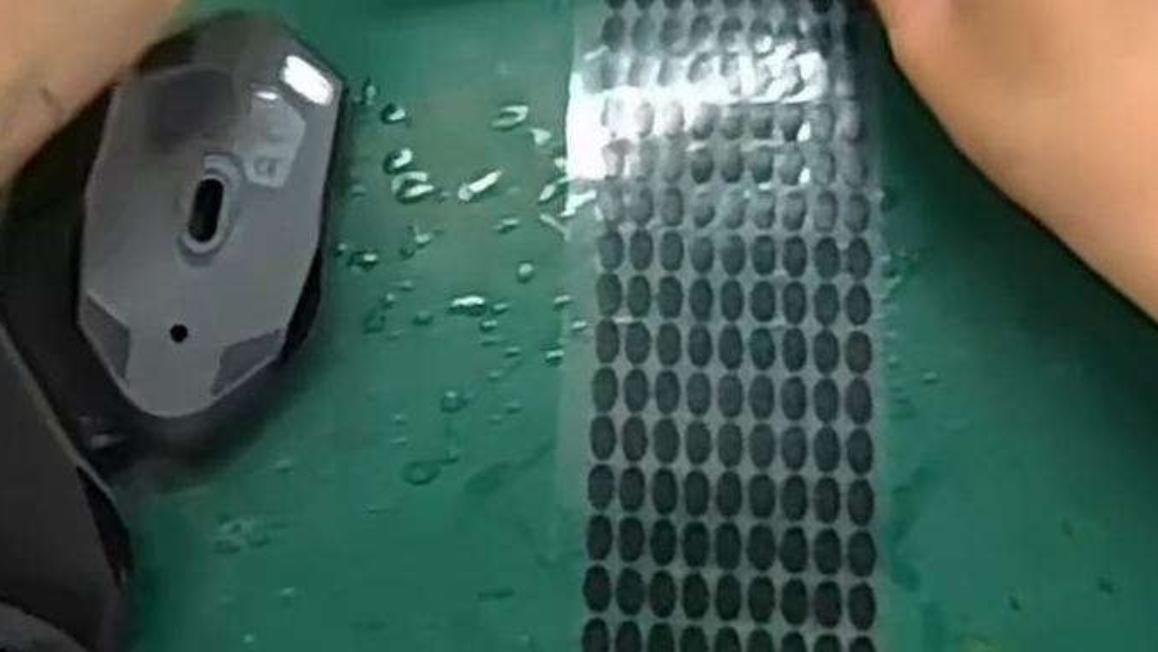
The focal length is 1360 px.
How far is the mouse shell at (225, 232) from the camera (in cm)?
35.6
